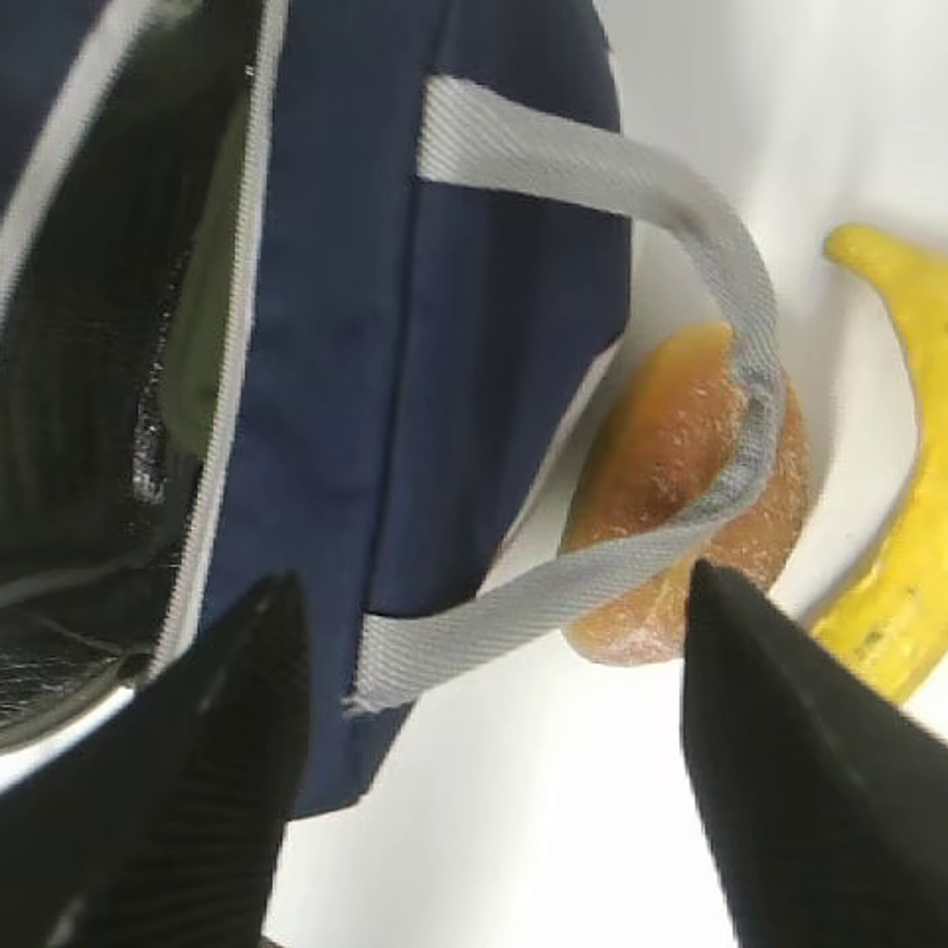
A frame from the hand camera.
Projected onto the approach axis, the distance from the fingertips to the grey strap handle at pixel (749, 316) comes to 140mm.
The side-to-side move that centers the gripper on the grey strap handle at pixel (749, 316) is 69mm right.
